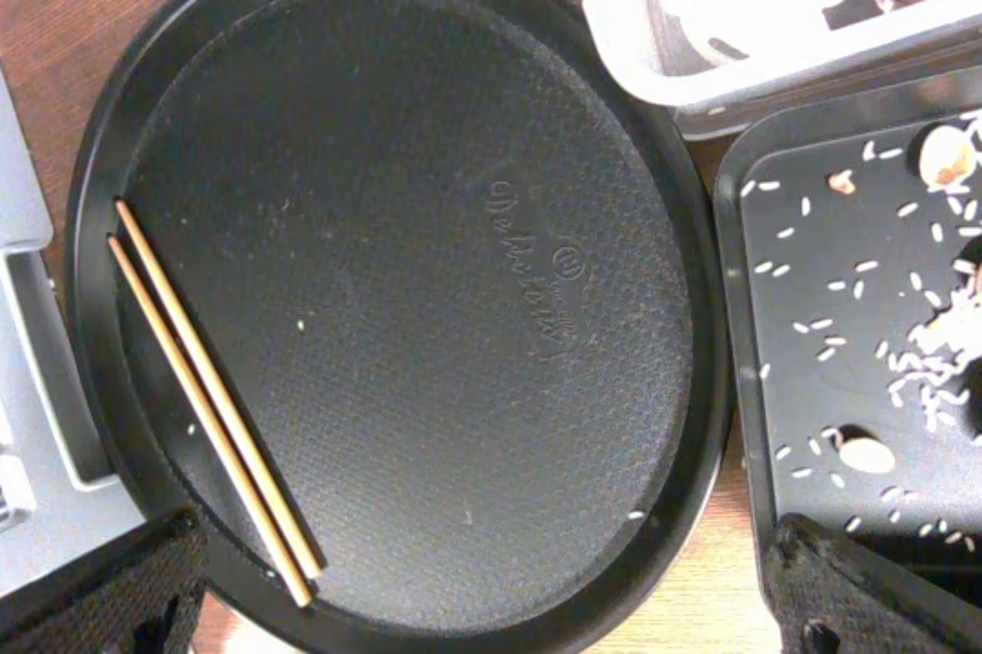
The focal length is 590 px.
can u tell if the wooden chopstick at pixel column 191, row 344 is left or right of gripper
Left
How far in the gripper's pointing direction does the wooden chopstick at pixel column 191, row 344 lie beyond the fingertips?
9.0 in
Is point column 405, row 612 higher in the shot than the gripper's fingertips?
No
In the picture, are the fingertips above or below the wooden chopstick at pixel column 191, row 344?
Below
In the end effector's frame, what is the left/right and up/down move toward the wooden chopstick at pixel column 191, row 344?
Left 6.6 in, then down 3.1 in
